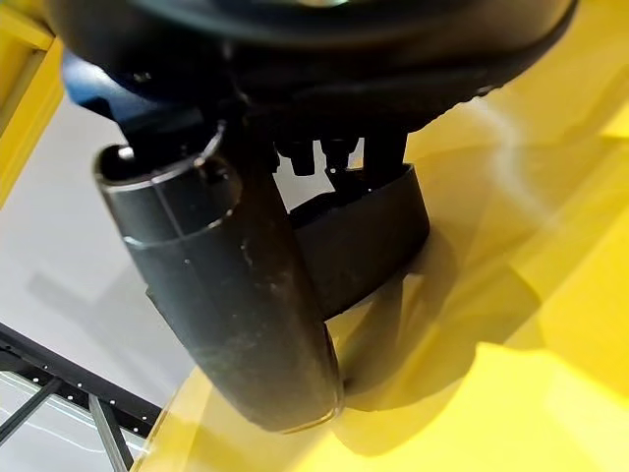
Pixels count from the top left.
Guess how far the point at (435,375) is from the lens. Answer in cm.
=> 9.9
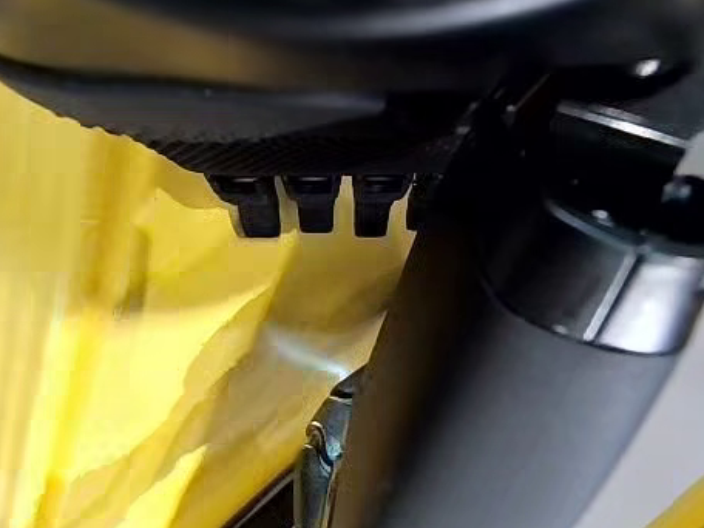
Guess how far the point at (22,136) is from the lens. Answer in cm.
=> 11.8
